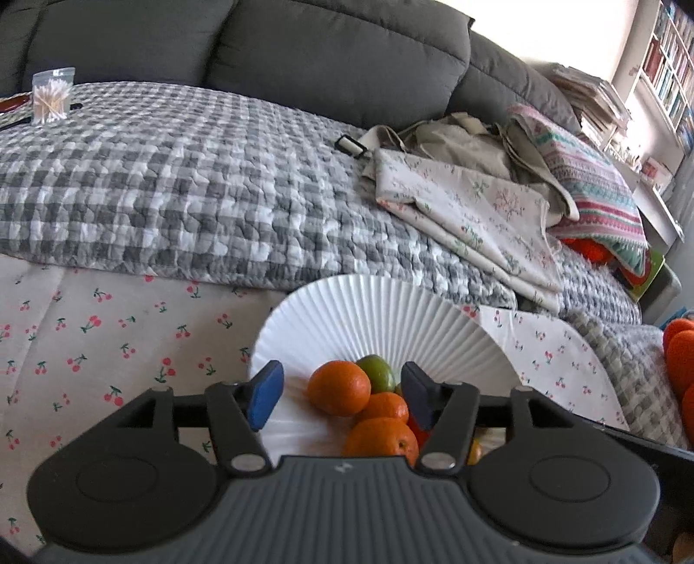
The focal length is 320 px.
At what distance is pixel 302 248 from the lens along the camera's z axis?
28.1cm

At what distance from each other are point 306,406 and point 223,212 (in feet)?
0.570

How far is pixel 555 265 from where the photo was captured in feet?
1.346

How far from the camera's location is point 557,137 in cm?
51.3

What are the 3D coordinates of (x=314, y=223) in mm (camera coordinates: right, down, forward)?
(-26, -63, 294)

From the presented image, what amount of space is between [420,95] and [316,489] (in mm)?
794

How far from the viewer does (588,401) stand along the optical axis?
0.936 ft

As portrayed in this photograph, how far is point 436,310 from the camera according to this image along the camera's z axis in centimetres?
28.2

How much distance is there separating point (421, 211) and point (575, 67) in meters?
1.314

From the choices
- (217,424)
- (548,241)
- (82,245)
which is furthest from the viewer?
(548,241)

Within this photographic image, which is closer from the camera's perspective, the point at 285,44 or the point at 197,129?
the point at 197,129

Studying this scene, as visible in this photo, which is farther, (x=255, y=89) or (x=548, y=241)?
(x=255, y=89)

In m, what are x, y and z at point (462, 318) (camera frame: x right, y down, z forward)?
(0.109, 0.024, 0.279)

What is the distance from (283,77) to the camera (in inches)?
22.90

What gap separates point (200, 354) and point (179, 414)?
0.136 m

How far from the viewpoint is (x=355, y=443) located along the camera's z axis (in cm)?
15.8

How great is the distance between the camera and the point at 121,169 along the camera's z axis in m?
0.230
